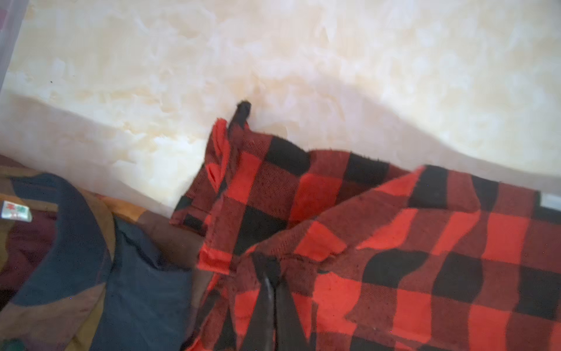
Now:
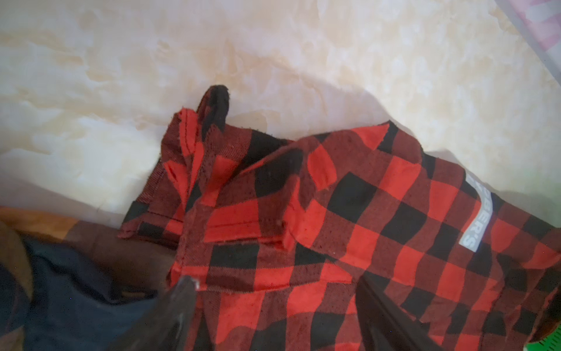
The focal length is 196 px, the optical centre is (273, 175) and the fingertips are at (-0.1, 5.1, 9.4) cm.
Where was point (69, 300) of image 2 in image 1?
[132, 264]
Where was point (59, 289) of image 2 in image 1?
[128, 255]
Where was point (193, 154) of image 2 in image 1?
[222, 152]
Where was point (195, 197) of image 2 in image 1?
[222, 189]
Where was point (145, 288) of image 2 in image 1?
[184, 266]
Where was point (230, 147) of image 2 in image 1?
[251, 143]
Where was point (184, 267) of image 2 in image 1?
[211, 249]
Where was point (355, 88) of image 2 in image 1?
[373, 92]
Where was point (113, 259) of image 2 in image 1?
[165, 241]
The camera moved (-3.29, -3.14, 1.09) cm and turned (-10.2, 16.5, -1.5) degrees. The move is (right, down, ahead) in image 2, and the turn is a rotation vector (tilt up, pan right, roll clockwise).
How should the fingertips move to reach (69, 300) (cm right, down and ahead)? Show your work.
Match in image 1: (132, 264)
Lens distortion: small
Corrected for the turn = (132, 264) rotated by (10.2, -16.5, 1.5) degrees = (34, 239)
Disparity in y = 239 - 300 = -61 px
Pixels from centre = 239 - 175 = 64 px
Depth = (focal length × move down - pixels from centre × move ahead) / disparity = (196 × (-3.14) - 64 × 1.09) / (-61) = (-615.44 - 69.76) / (-61) = -685.2 / (-61) = 11.2 cm
Right of the camera ≈ -11.6 cm
Down from the camera ≈ 6.7 cm
From the fingertips = (right, down, depth) - fingertips = (-11.6, 6.7, 11.2) - (-0.1, 5.1, 9.4) = (-11.5, 1.6, 1.8) cm
Between the fingers? no
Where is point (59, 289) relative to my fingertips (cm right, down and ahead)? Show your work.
Match in image 1: (128, 255)
Lens distortion: small
Corrected for the turn = (128, 255) rotated by (10.2, -16.5, 1.5) degrees = (26, 229)
Disparity in y = 229 - 289 = -60 px
Pixels from centre = 229 - 175 = 54 px
Depth = (focal length × move down - pixels from centre × move ahead) / disparity = (196 × (-3.14) - 54 × 1.09) / (-60) = (-615.44 - 58.86) / (-60) = -674.3 / (-60) = 11.2 cm
Right of the camera ≈ -12.2 cm
Down from the camera ≈ 6.1 cm
From the fingertips = (right, down, depth) - fingertips = (-12.2, 6.1, 11.2) - (-0.1, 5.1, 9.4) = (-12.1, 1.0, 1.8) cm
Between the fingers? no
